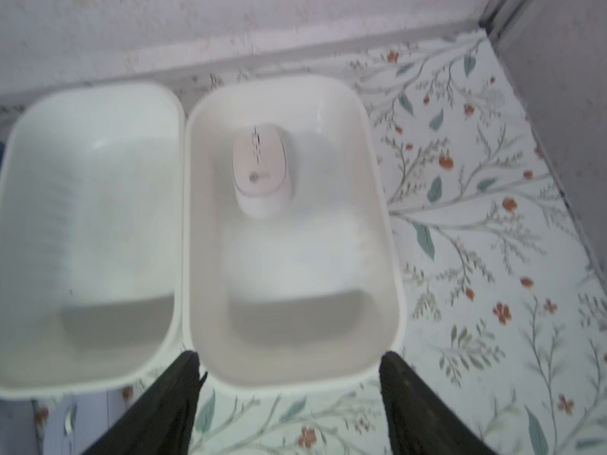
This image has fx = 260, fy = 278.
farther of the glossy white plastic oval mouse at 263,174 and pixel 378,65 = pixel 378,65
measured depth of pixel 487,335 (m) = 0.251
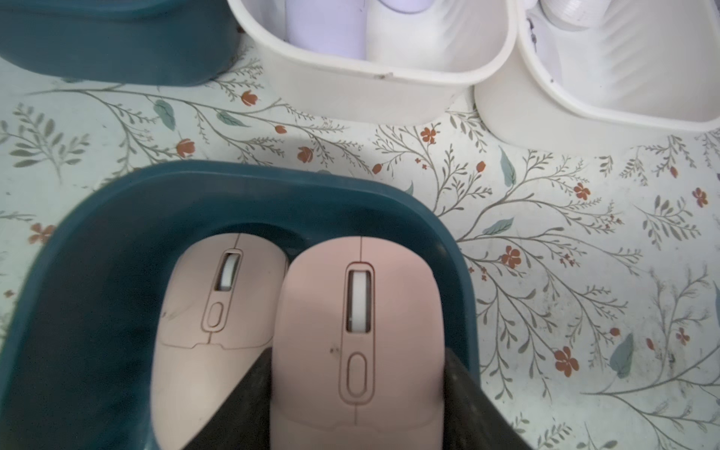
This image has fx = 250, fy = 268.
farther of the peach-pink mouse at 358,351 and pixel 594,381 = pixel 594,381
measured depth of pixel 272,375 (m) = 0.083
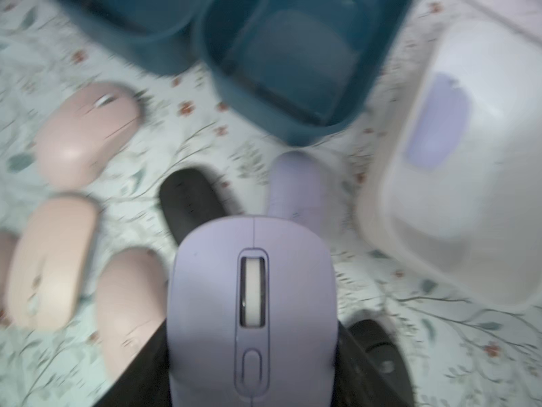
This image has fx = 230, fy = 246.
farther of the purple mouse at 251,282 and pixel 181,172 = pixel 181,172
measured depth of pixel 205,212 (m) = 0.210
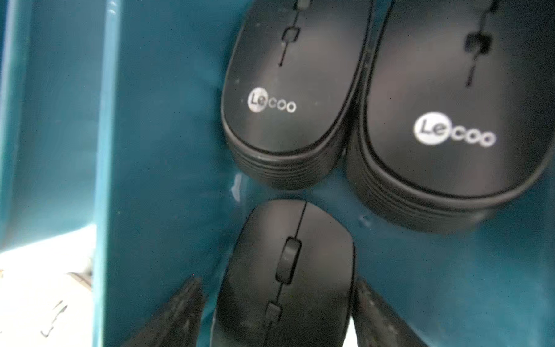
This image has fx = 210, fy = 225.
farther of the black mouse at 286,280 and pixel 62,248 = pixel 62,248
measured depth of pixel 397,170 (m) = 0.072
